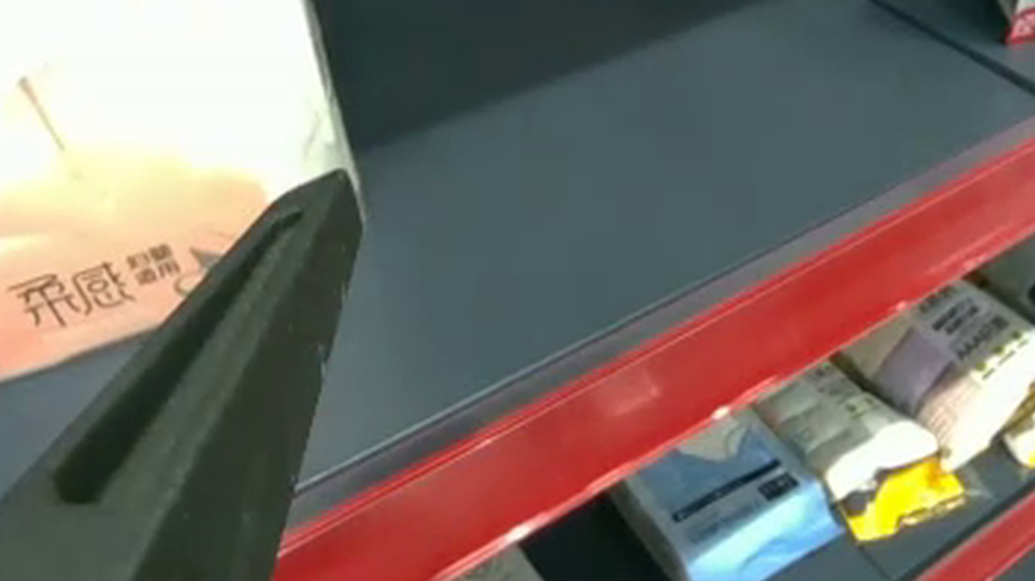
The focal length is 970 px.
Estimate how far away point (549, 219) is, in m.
0.36
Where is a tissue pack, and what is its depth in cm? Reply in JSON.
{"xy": [726, 508], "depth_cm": 69.0}
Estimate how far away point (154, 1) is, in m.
0.26
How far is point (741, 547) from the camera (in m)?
0.68
